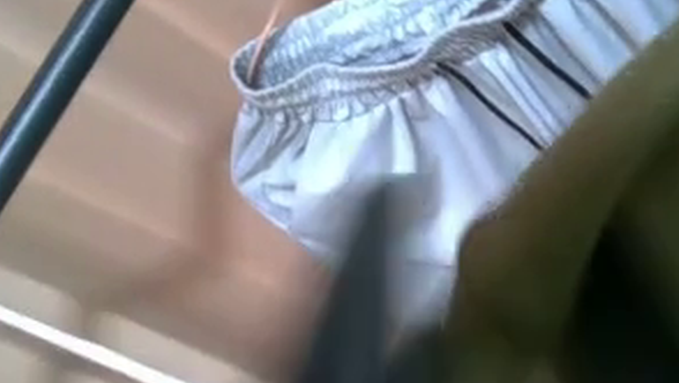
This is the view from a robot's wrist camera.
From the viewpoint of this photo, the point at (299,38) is 514 millimetres away.
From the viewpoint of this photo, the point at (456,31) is 458 millimetres away.
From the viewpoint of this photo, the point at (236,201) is 678 millimetres away.
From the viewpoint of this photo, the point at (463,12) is 464 millimetres away.
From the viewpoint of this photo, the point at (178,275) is 681 millimetres away.
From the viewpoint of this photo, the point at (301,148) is 565 millimetres away.
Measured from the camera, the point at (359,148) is 547 millimetres away.
